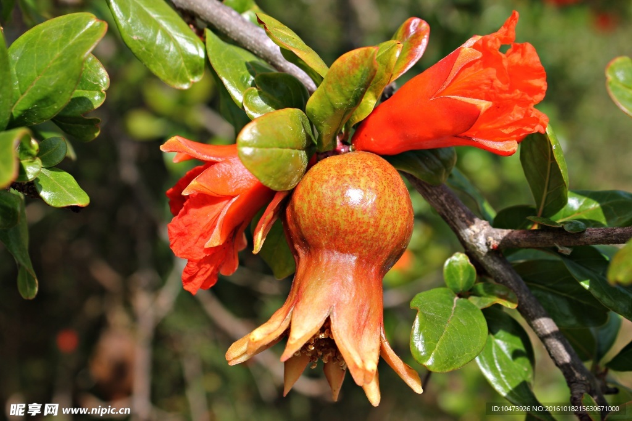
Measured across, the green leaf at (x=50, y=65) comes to 0.7 in.
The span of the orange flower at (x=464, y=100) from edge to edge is 1.0 in.
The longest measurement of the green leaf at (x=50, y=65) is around 1.3 in.
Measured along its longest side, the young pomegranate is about 2.3 in.
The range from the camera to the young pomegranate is 7.4 in.
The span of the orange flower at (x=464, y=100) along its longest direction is 2.0 in.
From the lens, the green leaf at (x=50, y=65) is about 7.5 in away.
